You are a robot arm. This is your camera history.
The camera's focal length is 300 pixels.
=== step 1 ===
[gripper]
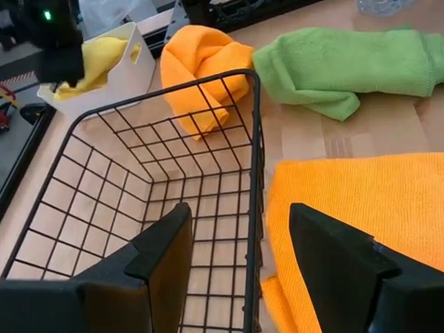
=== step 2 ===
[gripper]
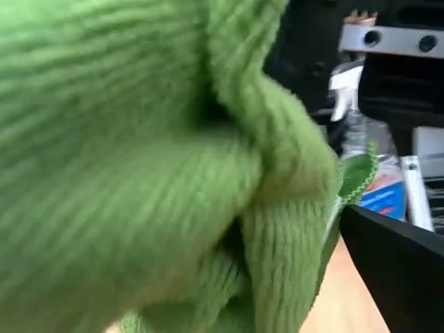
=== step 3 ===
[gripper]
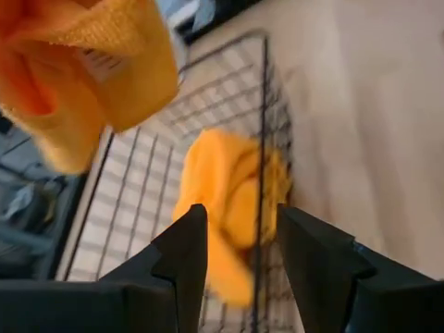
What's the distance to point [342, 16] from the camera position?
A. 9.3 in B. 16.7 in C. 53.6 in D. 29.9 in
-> B. 16.7 in
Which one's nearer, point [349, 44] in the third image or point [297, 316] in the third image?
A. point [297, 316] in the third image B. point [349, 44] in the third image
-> A. point [297, 316] in the third image
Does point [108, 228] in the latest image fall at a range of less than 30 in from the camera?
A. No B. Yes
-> B. Yes
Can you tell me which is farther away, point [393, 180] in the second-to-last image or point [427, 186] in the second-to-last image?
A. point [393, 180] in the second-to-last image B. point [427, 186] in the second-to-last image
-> B. point [427, 186] in the second-to-last image
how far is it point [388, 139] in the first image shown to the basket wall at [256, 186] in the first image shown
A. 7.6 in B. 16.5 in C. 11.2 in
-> A. 7.6 in
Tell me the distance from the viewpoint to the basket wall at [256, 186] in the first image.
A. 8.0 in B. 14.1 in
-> A. 8.0 in
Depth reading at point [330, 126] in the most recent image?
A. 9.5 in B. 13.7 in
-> B. 13.7 in
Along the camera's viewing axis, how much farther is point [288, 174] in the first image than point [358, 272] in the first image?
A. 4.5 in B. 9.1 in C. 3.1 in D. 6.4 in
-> B. 9.1 in
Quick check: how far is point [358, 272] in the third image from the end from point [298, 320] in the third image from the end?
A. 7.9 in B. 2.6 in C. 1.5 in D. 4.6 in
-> A. 7.9 in
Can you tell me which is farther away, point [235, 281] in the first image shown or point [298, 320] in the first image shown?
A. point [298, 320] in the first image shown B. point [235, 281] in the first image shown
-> B. point [235, 281] in the first image shown
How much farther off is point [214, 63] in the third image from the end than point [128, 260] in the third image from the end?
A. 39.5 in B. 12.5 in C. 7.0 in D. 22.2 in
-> B. 12.5 in
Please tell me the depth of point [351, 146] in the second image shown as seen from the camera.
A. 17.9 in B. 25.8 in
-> A. 17.9 in
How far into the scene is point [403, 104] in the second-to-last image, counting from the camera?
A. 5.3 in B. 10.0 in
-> A. 5.3 in
